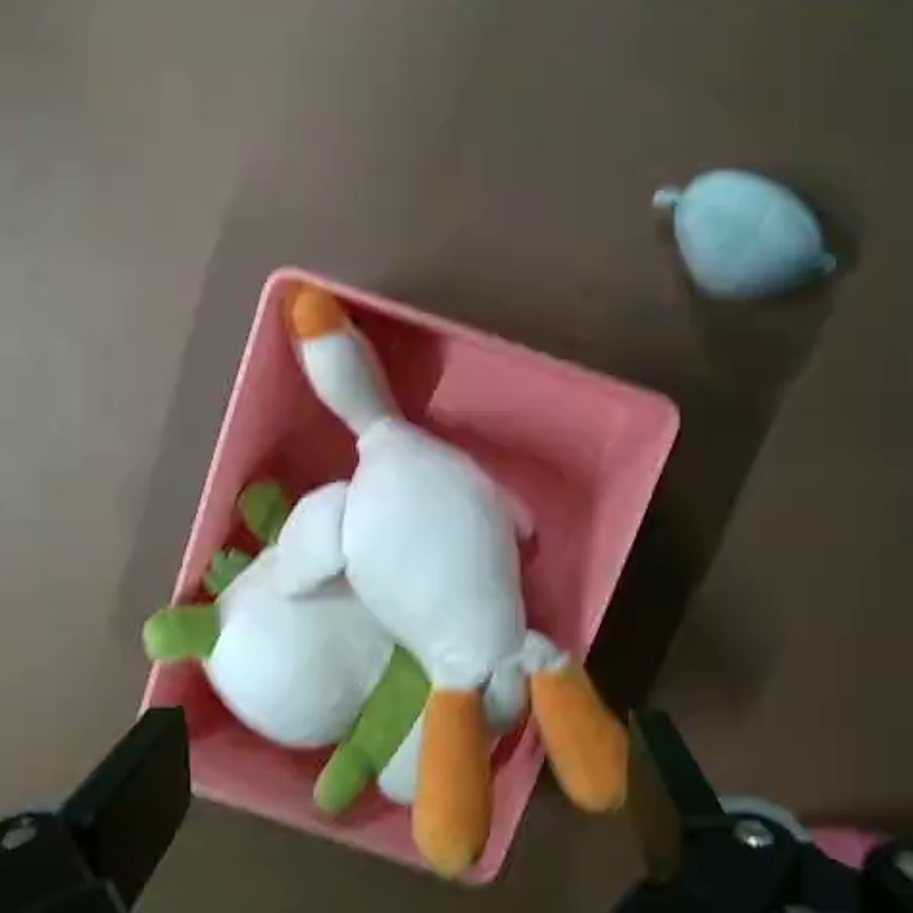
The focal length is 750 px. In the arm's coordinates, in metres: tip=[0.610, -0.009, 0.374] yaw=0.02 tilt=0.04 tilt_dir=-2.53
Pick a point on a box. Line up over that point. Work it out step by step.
Box: pixel (577, 441)
Where the gripper would land: (456, 486)
Offset right in the image ≈ 0.080 m
Offset up in the image ≈ 0.014 m
Image right, in the arm's axes = (cos(yaw), sin(yaw)) = (cos(0.02), sin(0.02)) = (1.000, 0.020)
Image up, in the arm's axes = (-sin(yaw), cos(yaw)) = (-0.020, 1.000)
Move = offset right · image right + offset up · image up = 0.080 · (1.000, 0.020) + 0.014 · (-0.020, 1.000) = (0.080, 0.016) m
Goal = tip + move = (0.610, -0.009) + (0.080, 0.016) = (0.690, 0.007) m
Length of the move = √(0.080² + 0.016²) = 0.082 m
Lined up before moving (within 0.02 m)? 0.082 ≥ 0.02, so no
